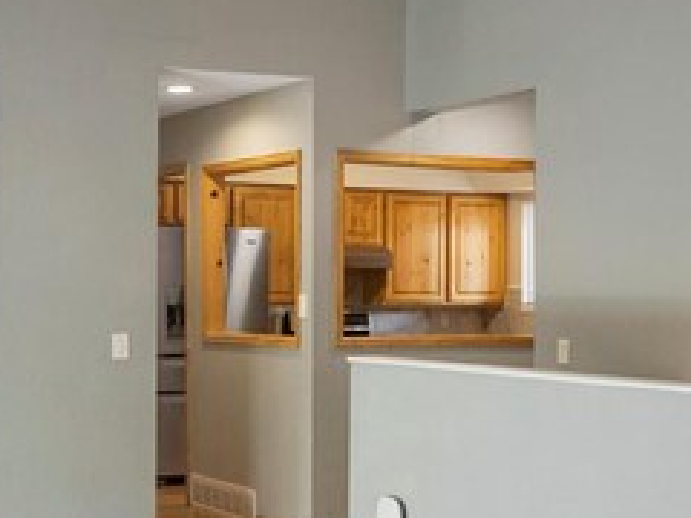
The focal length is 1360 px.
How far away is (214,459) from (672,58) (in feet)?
11.7

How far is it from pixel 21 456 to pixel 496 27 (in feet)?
10.3

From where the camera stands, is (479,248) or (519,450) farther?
(479,248)

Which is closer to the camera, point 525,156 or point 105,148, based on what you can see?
point 105,148

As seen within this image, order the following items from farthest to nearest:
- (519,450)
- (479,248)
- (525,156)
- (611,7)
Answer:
(479,248) > (525,156) > (611,7) > (519,450)

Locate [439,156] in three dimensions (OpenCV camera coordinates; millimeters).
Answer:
(493, -552, 7555)

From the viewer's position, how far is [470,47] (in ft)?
23.2

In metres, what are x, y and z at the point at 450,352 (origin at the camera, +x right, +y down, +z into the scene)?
(0.58, 0.53, 7.83)

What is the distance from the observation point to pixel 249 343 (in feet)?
25.4

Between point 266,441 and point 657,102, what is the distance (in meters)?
2.82

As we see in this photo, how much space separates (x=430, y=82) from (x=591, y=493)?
3.01 m

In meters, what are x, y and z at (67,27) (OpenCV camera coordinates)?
(-1.34, -1.12, 6.48)

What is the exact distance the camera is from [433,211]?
9200mm

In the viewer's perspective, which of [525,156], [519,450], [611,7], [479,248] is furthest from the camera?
[479,248]

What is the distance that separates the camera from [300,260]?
7.27 metres

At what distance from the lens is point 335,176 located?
7.22 metres

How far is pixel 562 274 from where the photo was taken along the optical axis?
6.49m

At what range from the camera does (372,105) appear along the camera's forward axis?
7347 millimetres

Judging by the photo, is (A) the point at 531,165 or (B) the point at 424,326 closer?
(A) the point at 531,165

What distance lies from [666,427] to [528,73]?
252 centimetres

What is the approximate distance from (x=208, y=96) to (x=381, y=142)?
3.50ft

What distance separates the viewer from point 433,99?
732 cm

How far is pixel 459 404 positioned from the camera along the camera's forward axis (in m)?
5.52
